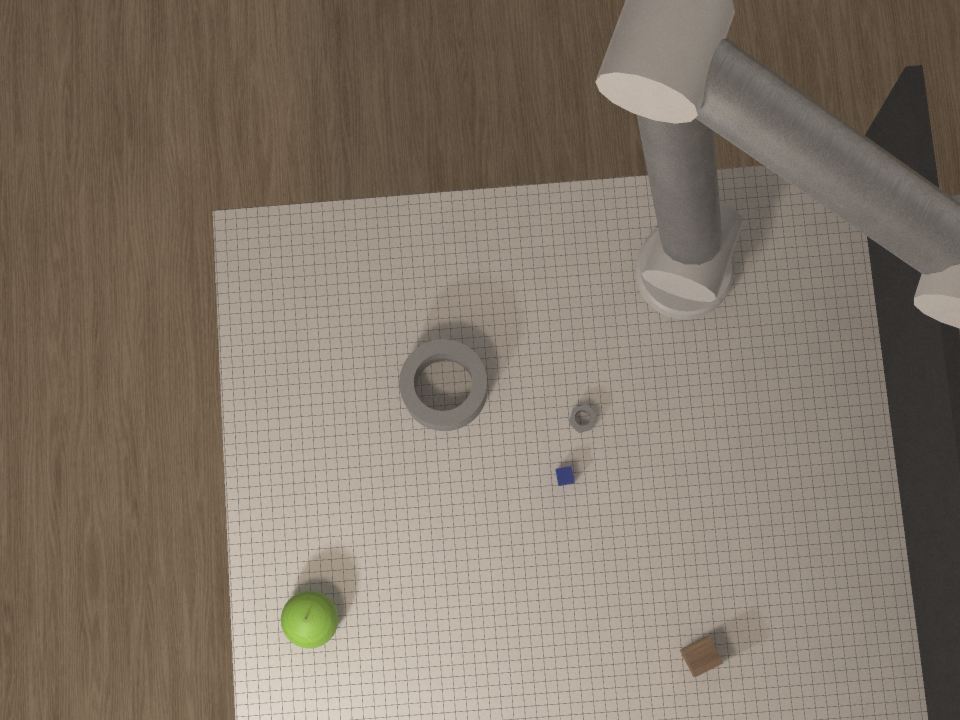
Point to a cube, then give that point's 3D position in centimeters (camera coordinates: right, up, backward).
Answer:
[701, 656], at (27.8, -37.1, -209.0)

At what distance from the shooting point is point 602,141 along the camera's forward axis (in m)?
3.167

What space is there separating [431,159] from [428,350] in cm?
106.7

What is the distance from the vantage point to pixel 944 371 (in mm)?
1893

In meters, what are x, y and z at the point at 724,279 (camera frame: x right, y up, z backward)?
(0.321, 0.106, -2.190)

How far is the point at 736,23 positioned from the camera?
3206mm

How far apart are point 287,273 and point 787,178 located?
2.850 ft

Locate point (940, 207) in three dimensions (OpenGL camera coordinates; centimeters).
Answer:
(43.7, 14.5, -158.3)

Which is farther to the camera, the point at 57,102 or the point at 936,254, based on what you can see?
the point at 57,102

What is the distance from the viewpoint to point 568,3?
322.5 cm

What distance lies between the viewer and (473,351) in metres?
2.167

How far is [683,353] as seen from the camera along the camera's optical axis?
2207 mm

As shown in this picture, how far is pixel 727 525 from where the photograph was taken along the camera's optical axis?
2.160 meters

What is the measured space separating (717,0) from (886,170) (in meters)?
0.231

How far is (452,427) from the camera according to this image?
85.57 inches

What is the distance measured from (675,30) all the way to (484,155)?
5.558ft

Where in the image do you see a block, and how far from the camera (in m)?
(564,476), 2.158 m

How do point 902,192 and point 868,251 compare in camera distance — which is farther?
point 868,251

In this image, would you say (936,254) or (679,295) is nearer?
(936,254)
